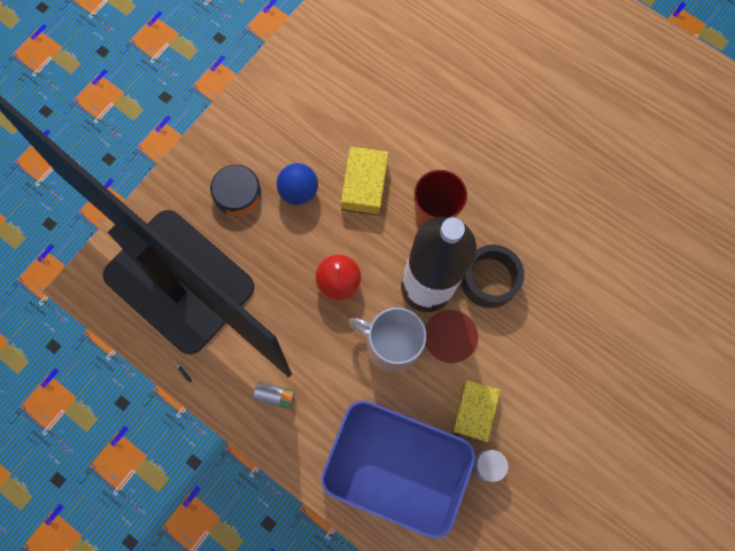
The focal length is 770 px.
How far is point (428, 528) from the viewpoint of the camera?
47.46 inches

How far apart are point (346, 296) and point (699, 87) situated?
759 millimetres

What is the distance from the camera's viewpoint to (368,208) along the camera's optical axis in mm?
1311

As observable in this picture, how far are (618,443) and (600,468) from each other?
51mm

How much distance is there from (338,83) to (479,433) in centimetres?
66.7

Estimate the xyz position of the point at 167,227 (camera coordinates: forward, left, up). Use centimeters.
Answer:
(131.0, 34.4, 8.2)

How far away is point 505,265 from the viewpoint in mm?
1319

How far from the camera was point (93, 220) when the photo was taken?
207.1 cm

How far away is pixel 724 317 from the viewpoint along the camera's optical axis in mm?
1315

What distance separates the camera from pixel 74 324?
6.547 ft

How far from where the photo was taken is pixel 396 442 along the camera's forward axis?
4.061 feet

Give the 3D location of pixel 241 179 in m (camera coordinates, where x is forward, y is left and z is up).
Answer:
(1.311, 0.215, 0.164)

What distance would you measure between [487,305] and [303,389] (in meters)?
0.334

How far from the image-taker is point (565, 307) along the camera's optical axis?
4.296ft

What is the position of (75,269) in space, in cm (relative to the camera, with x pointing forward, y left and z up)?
(129.5, 49.8, 1.1)

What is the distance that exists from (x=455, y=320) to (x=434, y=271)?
0.242 meters

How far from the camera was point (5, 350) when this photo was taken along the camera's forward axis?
1971mm

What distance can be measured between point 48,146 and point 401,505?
0.740 m
